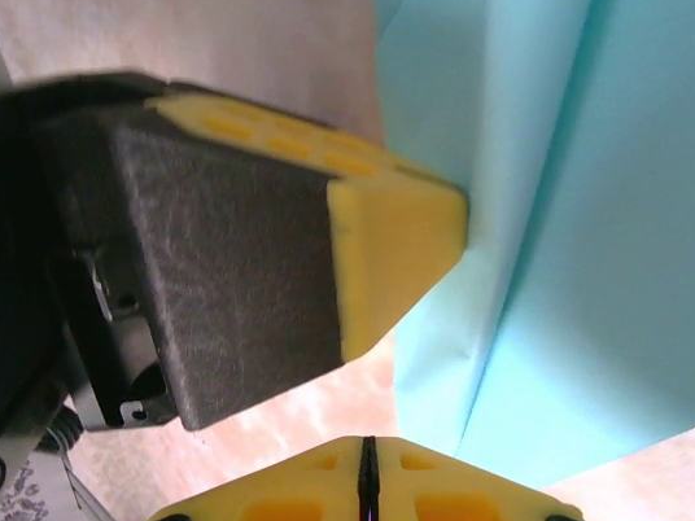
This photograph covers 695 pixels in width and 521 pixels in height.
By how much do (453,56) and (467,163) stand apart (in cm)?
2.2

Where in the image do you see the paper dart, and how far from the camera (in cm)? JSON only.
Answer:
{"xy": [602, 210], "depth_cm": 9.2}

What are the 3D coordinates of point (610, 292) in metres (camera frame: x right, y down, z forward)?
(0.050, 0.006, 0.095)

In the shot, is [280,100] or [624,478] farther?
[280,100]

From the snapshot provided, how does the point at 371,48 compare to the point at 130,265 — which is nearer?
the point at 130,265

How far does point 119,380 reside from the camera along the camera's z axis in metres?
0.106

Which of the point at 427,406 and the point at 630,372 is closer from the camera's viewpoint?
the point at 630,372

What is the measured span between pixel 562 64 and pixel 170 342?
0.085 metres

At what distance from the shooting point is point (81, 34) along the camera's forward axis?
246 millimetres

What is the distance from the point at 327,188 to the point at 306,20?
74 mm

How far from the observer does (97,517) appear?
59.5 centimetres

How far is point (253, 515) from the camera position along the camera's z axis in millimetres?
69

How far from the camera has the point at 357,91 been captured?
0.421 feet

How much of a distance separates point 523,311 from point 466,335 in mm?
18

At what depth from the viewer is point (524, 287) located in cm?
10.8

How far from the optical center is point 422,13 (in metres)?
0.109

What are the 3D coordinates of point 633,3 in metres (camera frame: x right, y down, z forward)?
(0.046, -0.041, 0.080)

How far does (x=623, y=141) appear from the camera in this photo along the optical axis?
0.086 meters
